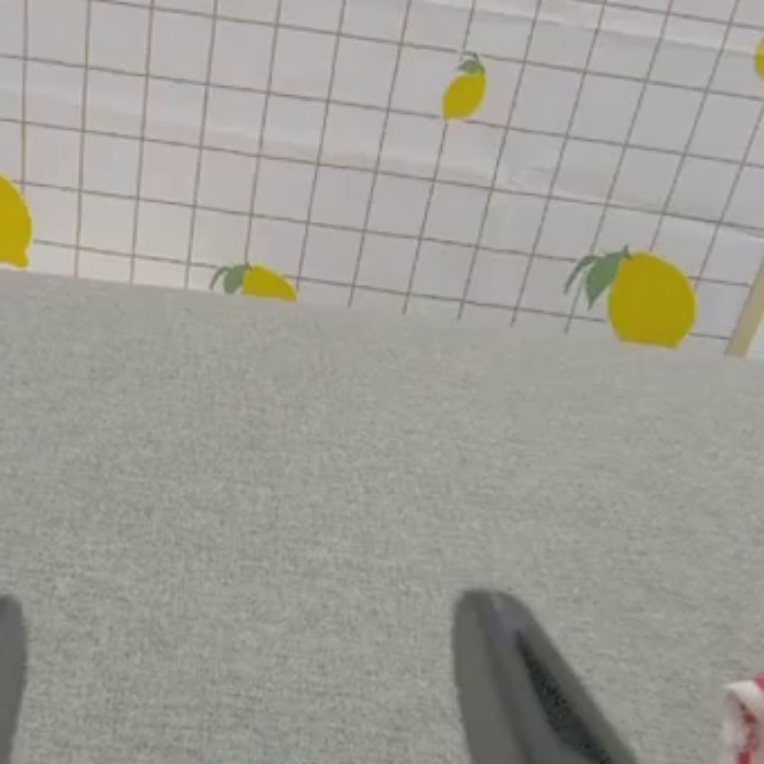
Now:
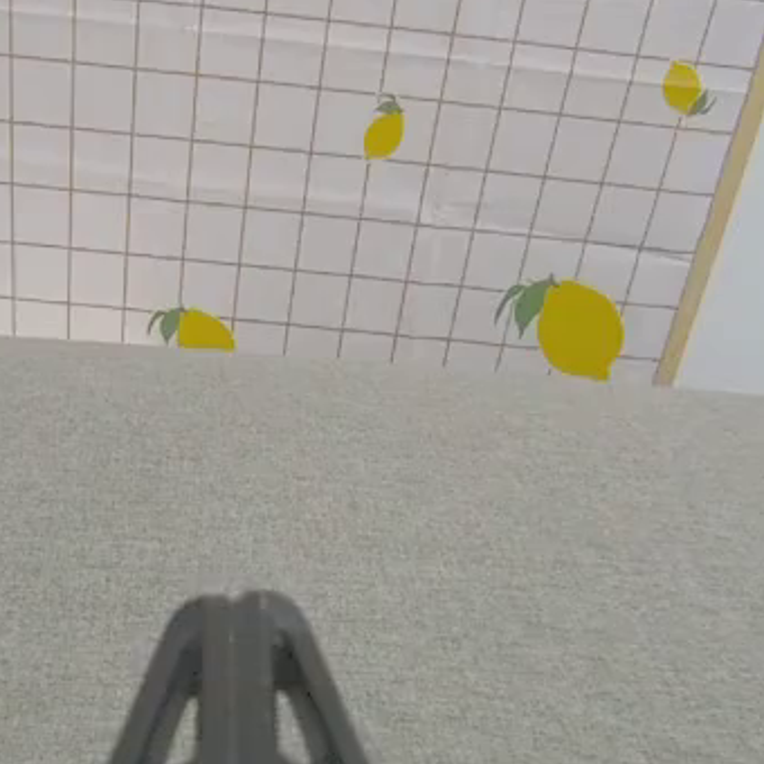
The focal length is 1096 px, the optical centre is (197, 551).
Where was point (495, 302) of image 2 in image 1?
[566, 271]
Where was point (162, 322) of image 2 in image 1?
[226, 278]
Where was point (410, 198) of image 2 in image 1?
[486, 161]
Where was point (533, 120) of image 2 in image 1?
[619, 86]
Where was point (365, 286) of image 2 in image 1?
[434, 250]
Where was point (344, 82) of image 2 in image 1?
[427, 38]
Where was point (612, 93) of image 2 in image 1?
[701, 61]
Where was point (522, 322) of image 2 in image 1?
[592, 293]
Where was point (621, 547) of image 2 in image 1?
[738, 516]
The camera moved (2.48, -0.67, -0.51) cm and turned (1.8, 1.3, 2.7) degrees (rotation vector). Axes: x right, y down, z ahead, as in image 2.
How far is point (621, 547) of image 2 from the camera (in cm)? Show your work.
Same point in image 1: (738, 516)
Lens distortion: small
Corrected for the turn = (738, 516) rotated by (-1.8, -1.3, -2.7) degrees = (706, 526)
Disparity in x = 706 - 621 = 85 px
Pixels from centre = 706 - 197 = 509 px
Depth = (focal length * move right - pixels from centre * move ahead) / disparity = (1096 * 2.48 - 509 * (-0.51)) / 85 = (2718.08 - (-259.59)) / 85 = 2977.67 / 85 = 35.0 cm
